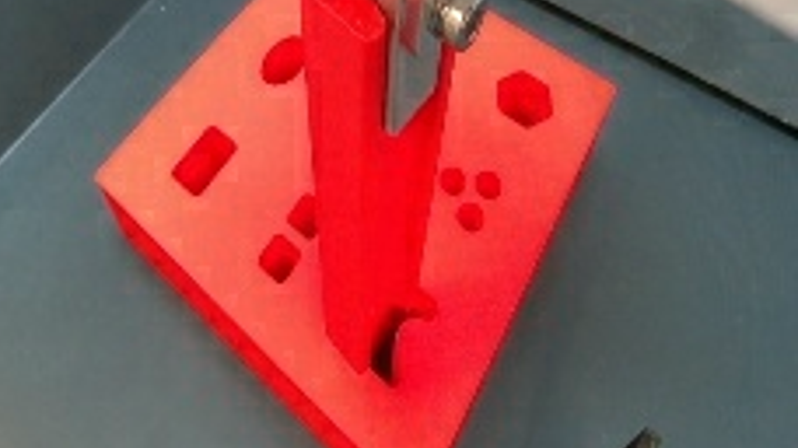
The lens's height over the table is 30.1 cm.
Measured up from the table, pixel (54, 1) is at 4.3 cm.
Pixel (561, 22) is 0.0 cm above the table.
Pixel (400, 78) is 20.4 cm above the table.
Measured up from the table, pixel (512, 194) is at 4.9 cm.
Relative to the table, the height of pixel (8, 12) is 5.7 cm.
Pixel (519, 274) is 4.9 cm above the table.
